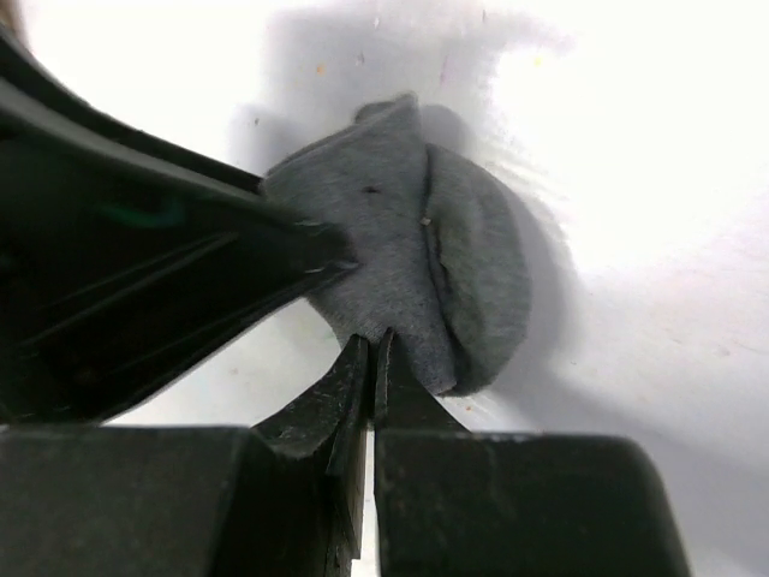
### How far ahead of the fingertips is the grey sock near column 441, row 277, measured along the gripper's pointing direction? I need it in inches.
about 0.6 inches

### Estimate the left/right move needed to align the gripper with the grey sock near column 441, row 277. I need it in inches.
0.8 inches to the right

